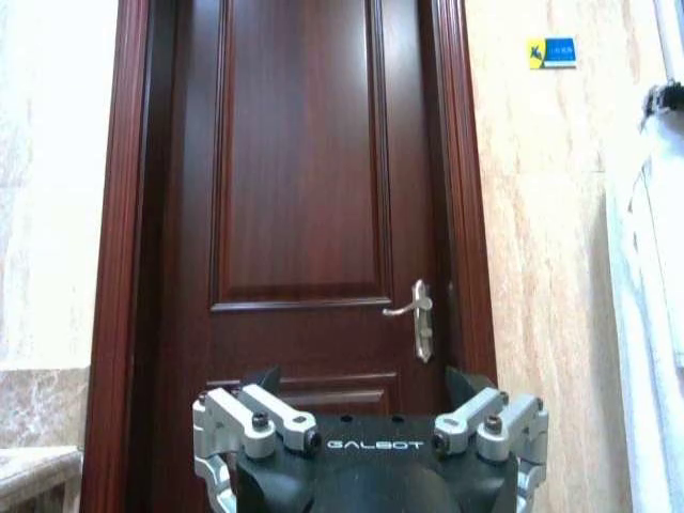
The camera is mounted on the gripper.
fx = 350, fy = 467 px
What depth does the camera see the surface at (136, 219) at? (Unit: centimetres) Round it. Answer: 77 centimeters
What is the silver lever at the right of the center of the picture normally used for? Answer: Opening and closing the door
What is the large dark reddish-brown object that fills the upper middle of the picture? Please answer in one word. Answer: Door
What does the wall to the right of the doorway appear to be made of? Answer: Stone or stone-look tile
